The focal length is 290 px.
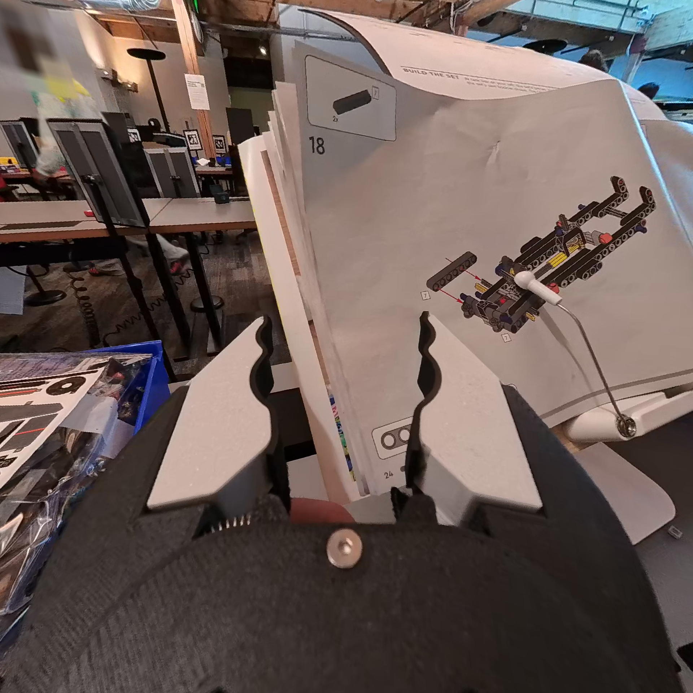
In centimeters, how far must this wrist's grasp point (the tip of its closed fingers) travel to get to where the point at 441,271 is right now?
5.6

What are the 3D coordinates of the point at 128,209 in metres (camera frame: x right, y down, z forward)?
(-0.776, -0.487, 1.036)

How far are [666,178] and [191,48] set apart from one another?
20.940 ft

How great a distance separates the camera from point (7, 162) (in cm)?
284.5

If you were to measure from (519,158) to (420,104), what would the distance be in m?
0.069

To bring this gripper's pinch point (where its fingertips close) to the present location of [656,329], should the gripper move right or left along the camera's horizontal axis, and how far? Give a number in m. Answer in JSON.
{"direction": "right", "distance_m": 0.178}

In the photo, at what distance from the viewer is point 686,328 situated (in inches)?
6.56

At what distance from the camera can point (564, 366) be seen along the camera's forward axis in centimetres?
16.1

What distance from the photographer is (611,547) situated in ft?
0.173

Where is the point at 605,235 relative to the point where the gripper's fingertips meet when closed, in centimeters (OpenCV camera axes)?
(15.3, -5.0, 2.0)

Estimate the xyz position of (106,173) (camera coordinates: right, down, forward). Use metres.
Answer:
(-0.806, -0.580, 0.975)

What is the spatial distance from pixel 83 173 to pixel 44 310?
1.765 meters

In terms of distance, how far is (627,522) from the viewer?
276 millimetres

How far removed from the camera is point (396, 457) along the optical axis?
0.126 meters

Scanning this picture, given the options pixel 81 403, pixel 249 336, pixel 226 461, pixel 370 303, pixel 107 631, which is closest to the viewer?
pixel 107 631

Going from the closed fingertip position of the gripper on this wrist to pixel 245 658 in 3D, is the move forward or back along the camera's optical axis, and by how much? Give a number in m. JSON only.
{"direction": "back", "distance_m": 0.113}

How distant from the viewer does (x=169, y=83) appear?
4.916 m

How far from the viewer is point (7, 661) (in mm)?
135

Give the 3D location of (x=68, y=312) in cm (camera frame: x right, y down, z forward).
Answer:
(-203.2, -24.9, 212.1)

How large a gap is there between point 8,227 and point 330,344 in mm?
1718

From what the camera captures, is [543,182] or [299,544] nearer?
[299,544]

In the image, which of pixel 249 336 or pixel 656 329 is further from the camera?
pixel 656 329

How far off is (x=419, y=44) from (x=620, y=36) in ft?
27.320

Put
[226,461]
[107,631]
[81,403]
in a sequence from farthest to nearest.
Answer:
[81,403]
[226,461]
[107,631]

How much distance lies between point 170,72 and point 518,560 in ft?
23.987

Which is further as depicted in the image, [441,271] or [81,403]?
[81,403]

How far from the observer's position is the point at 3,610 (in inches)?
4.76
